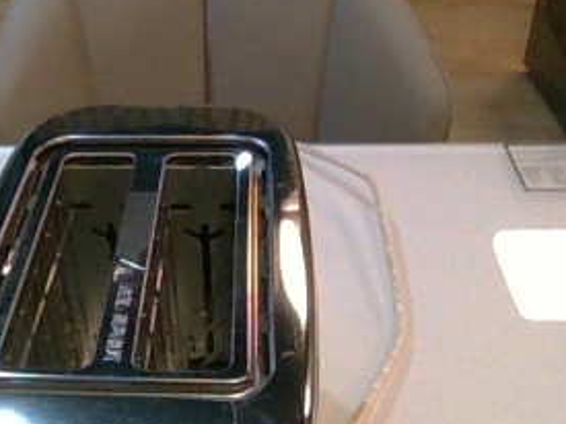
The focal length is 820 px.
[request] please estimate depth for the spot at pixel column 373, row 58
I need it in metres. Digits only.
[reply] 0.862
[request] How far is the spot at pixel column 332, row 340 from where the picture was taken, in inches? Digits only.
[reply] 22.5
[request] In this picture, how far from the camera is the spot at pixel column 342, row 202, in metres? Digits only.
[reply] 0.697
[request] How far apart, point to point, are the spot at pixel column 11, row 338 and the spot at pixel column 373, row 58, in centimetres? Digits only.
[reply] 62.0
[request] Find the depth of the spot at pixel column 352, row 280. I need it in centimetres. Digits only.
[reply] 61.9
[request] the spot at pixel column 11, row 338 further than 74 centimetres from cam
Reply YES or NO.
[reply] NO.
